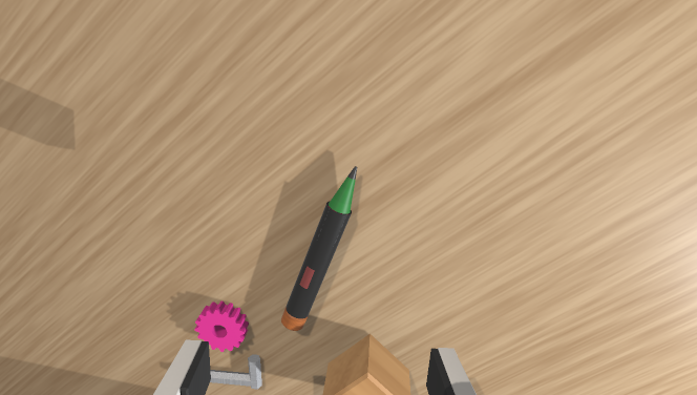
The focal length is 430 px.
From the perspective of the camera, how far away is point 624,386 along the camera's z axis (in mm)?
212

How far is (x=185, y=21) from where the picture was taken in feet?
0.553

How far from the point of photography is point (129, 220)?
0.660ft

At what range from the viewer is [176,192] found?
19.4cm

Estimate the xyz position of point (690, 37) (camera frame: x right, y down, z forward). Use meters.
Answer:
(0.120, -0.056, 0.158)

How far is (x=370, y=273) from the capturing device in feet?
0.660

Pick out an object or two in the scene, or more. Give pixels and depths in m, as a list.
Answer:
- gear (218, 332): 0.215 m
- cube (367, 388): 0.188 m
- hex key (239, 376): 0.224 m
- marker (319, 255): 0.187 m

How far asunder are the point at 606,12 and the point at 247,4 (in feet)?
0.423

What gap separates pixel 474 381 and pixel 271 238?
126 mm

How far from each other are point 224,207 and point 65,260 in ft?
0.299

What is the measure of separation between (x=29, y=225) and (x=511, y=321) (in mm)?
237

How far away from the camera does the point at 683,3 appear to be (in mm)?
154

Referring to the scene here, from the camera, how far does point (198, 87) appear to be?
0.581ft

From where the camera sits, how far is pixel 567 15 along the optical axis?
0.158m

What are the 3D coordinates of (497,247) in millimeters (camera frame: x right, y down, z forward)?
(65, 22, 191)
